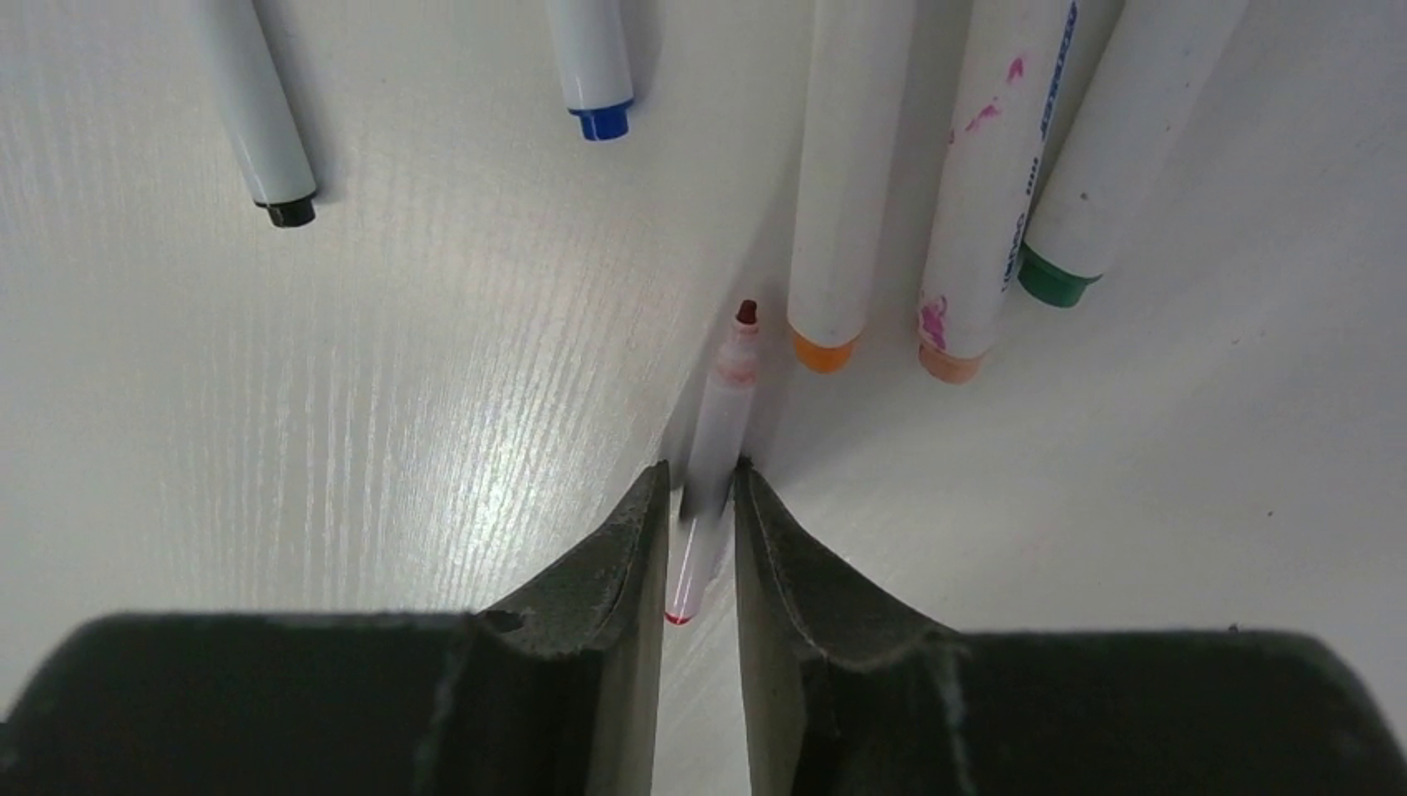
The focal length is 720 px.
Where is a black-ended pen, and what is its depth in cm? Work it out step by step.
Location: (231, 45)
Endpoints: (222, 120), (287, 98)
Size in the image = √((287 - 222)² + (120 - 98)²) = 69 px
True size ≈ 1.1 cm
Depth = focal length · true size / size in the image = 720 · 1.1 / 69 = 11.5 cm
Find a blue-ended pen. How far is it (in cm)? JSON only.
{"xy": [588, 32], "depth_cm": 9.7}
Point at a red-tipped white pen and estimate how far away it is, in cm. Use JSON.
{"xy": [701, 538], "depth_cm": 15.5}
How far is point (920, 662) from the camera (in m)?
0.034
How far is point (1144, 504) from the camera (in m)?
0.140
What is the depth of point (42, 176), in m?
0.129
